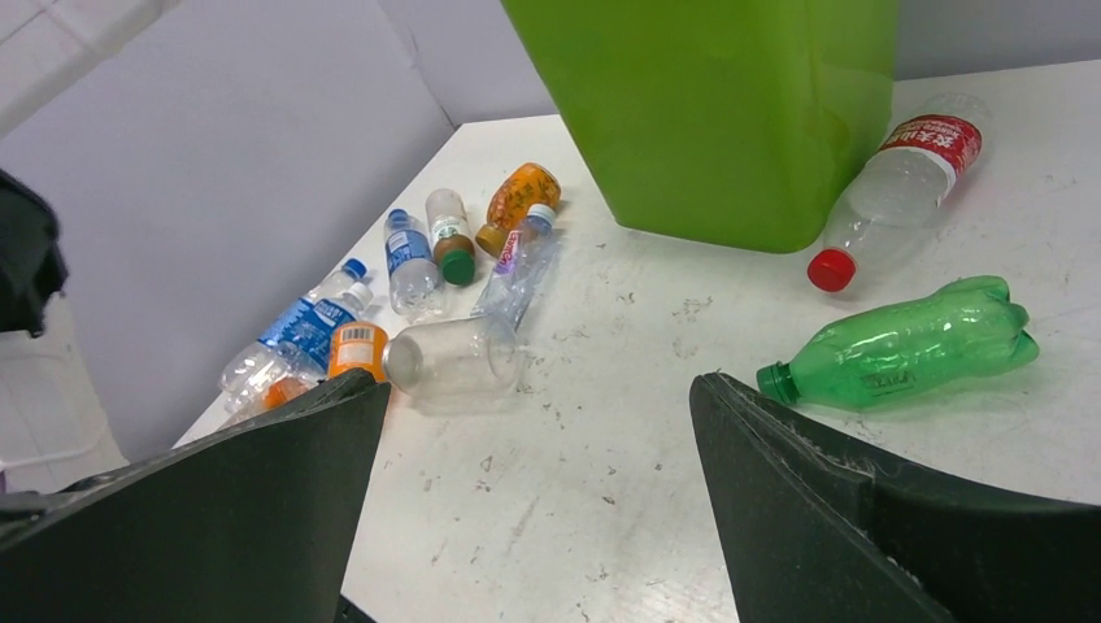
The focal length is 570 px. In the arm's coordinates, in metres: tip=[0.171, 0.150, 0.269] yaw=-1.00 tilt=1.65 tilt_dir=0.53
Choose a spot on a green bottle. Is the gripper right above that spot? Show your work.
Green bottle: pixel (888, 353)
Spot straight below the gripper: below the image
Gap right in the image ≈ 0.138 m
Gap up in the image ≈ 0.135 m
Image right, in the arm's axes = (cos(yaw), sin(yaw)) = (cos(-1.00), sin(-1.00)) = (0.540, -0.841)
Image up, in the arm's axes = (-sin(yaw), cos(yaw)) = (0.841, 0.540)
Move = gap right · image right + gap up · image up = 0.138 · (0.540, -0.841) + 0.135 · (0.841, 0.540) = (0.188, -0.043) m
Goal = tip + move = (0.171, 0.150) + (0.188, -0.043) = (0.359, 0.107) m
Length of the move = √(0.188² + (-0.043)²) = 0.193 m
Lined up (within 0.02 m)? 0.193 ≥ 0.02, so no
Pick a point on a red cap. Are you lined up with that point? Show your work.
Red cap: pixel (831, 269)
Spot straight below the gripper: below the image
Gap right in the image ≈ 0.135 m
Gap up in the image ≈ 0.228 m
Image right, in the arm's axes = (cos(yaw), sin(yaw)) = (cos(-1.00), sin(-1.00)) = (0.540, -0.841)
Image up, in the arm's axes = (-sin(yaw), cos(yaw)) = (0.841, 0.540)
Move = gap right · image right + gap up · image up = 0.135 · (0.540, -0.841) + 0.228 · (0.841, 0.540) = (0.265, 0.010) m
Goal = tip + move = (0.171, 0.150) + (0.265, 0.010) = (0.436, 0.160) m
Length of the move = √(0.265² + 0.010²) = 0.265 m
Lined up (within 0.02 m)? 0.265 ≥ 0.02, so no
